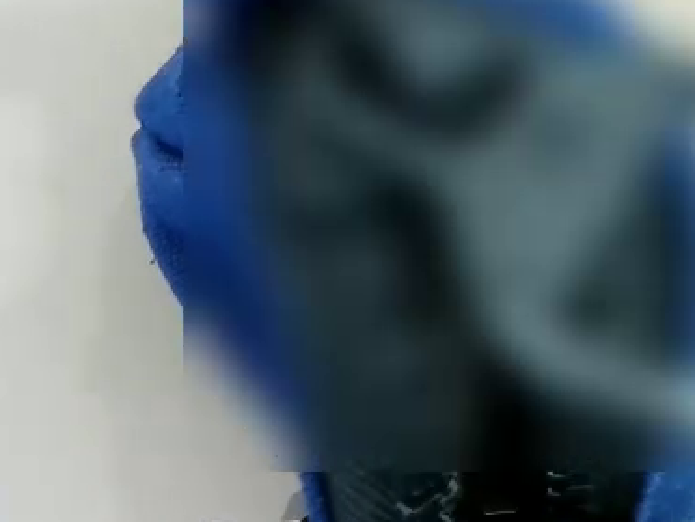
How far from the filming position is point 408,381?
6.9cm

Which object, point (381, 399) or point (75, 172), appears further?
point (75, 172)

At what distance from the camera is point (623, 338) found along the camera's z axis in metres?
0.068

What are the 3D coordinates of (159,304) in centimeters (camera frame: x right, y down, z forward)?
(-4.4, 1.0, 15.3)

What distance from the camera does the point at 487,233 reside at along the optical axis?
0.066m

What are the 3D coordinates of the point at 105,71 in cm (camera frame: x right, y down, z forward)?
(-5.3, -4.0, 13.5)

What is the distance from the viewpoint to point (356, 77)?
6.7 centimetres

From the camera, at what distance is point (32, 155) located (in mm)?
138

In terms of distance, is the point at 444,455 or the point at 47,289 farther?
the point at 47,289

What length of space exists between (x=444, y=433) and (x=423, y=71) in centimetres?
3.8

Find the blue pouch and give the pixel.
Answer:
[168,163]

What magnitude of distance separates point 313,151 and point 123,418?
4.59 inches

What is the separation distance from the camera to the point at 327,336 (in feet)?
0.228

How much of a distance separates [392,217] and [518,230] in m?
0.013

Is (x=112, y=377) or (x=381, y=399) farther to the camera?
(x=112, y=377)

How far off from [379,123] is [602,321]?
31mm

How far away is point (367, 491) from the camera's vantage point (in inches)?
2.91

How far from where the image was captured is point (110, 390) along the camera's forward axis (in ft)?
0.515
